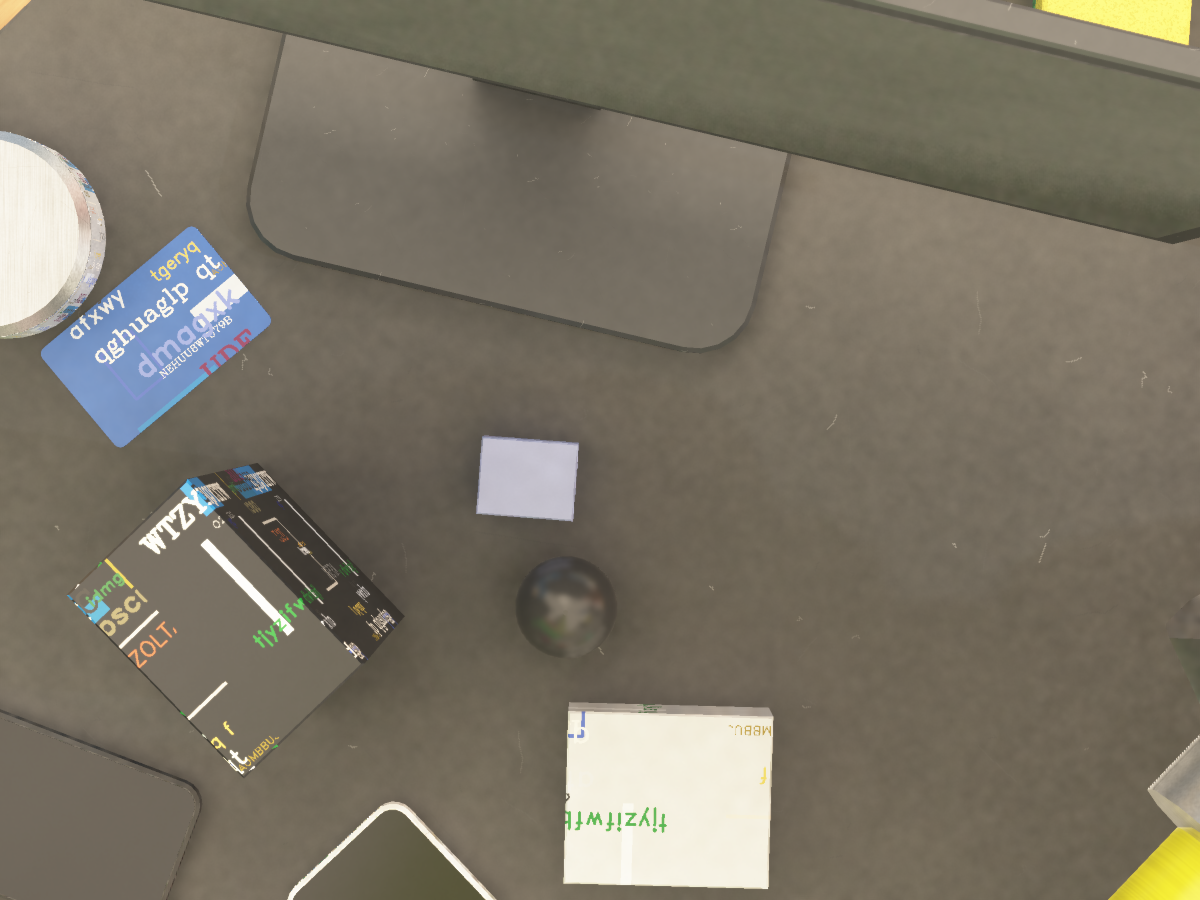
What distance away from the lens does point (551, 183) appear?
910 millimetres

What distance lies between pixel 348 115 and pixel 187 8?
107 mm

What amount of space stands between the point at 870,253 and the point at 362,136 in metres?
0.220

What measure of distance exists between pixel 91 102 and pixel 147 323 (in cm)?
9.7

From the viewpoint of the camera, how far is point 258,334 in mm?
921

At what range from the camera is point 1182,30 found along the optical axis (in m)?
0.893

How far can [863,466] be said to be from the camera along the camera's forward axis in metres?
0.923

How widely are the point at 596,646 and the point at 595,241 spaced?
0.557ft

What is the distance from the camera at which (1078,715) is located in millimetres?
926

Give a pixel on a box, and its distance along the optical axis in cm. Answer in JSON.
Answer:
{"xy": [668, 795], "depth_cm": 90.1}

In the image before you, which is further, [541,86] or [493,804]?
[493,804]

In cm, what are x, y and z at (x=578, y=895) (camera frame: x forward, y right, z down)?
(92.9, -0.9, 19.1)

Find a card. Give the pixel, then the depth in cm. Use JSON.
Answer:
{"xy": [156, 337], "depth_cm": 92.1}

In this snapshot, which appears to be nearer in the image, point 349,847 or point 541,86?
point 541,86

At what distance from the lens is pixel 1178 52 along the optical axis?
512 mm

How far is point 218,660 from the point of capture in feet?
2.515

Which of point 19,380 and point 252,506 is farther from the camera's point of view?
point 19,380

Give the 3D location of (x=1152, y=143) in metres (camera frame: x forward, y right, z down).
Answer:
(0.610, 0.156, -0.086)

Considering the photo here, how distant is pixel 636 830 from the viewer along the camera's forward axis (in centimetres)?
90.1
